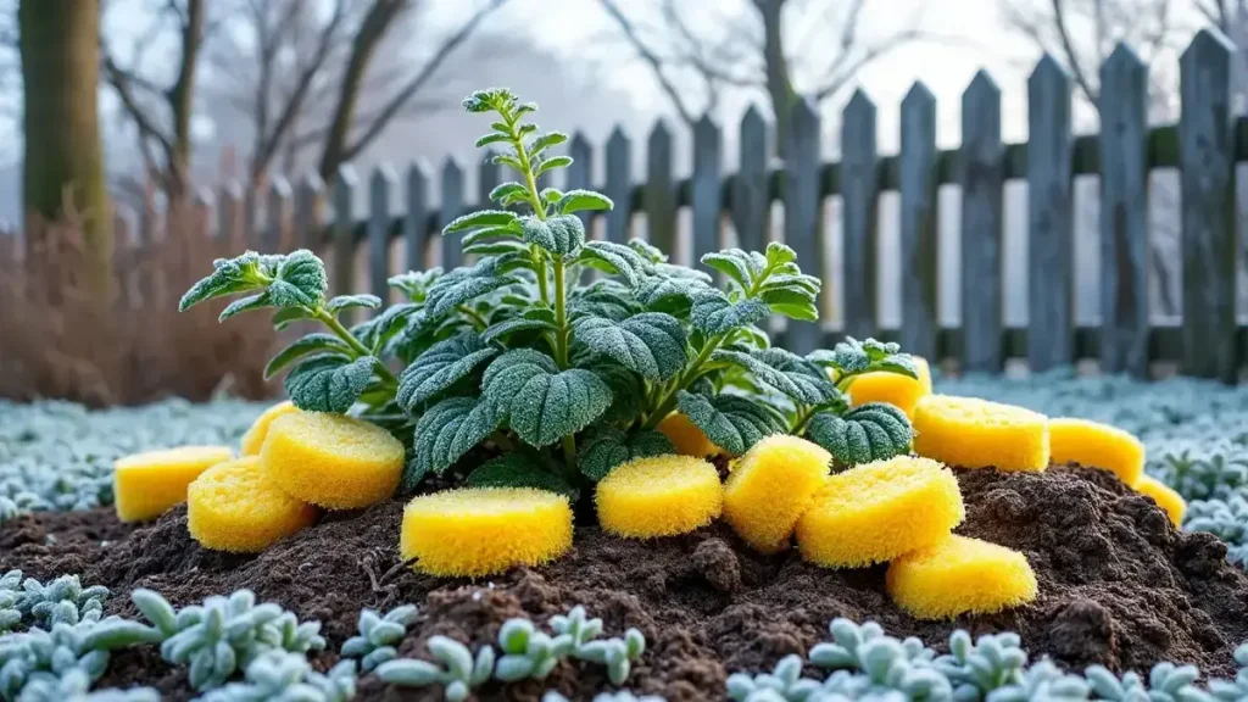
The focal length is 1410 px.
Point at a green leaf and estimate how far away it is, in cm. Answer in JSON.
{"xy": [542, 396], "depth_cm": 76.7}
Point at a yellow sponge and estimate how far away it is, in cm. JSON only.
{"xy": [484, 530], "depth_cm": 71.8}
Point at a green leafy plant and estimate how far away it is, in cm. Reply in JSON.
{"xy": [567, 339], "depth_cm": 84.5}
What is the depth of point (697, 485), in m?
0.76
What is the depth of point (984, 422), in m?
0.86
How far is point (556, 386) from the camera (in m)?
0.77
